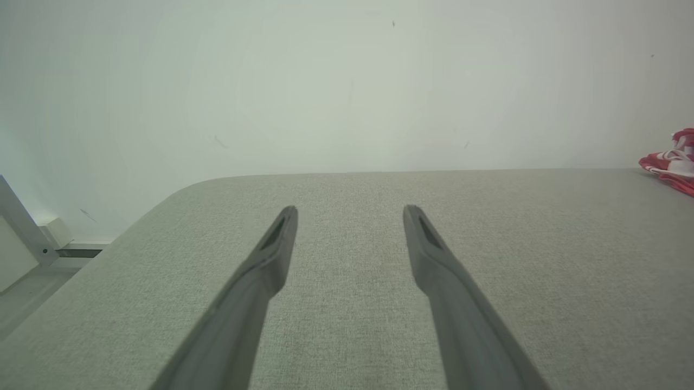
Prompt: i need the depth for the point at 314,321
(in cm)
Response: 22.0 cm, roughly.

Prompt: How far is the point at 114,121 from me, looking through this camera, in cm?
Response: Somewhere near 62.9 cm.

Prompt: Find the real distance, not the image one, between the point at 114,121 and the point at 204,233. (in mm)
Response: Straight line: 548 mm.

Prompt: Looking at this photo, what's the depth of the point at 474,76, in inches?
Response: Somewhere near 22.0 in.

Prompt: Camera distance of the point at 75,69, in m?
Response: The depth is 0.576 m.

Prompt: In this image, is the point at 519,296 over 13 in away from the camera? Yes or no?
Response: No

